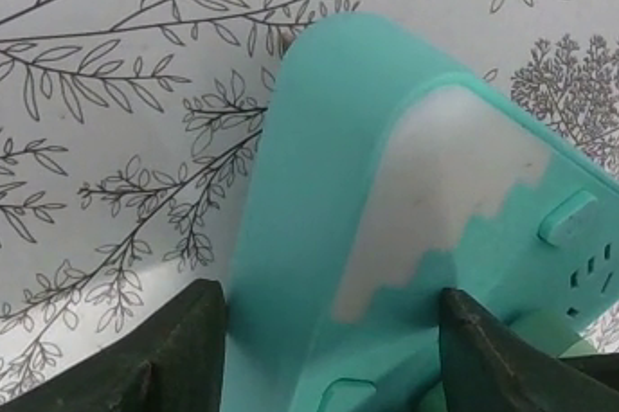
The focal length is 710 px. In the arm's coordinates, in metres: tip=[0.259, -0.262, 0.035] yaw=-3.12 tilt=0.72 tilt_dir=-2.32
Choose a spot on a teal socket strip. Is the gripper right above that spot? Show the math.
Teal socket strip: pixel (331, 137)
Going straight down, the gripper lands at: (330, 298)
Error right in the image ≈ -0.007 m
Error up in the image ≈ 0.039 m
Image right, in the arm's axes = (cos(yaw), sin(yaw)) = (cos(-3.12), sin(-3.12)) = (-1.000, -0.022)
Image up, in the arm's axes = (-sin(yaw), cos(yaw)) = (0.022, -1.000)
Move = error right × image right + error up × image up = -0.007 × (-1.000, -0.022) + 0.039 × (0.022, -1.000) = (0.008, -0.039) m
Target = tip + move = (0.259, -0.262) + (0.008, -0.039) = (0.267, -0.301) m
Distance to move = √(0.008² + (-0.039)²) = 0.040 m
Lined up (within 0.02 m)? 0.040 ≥ 0.02, so no
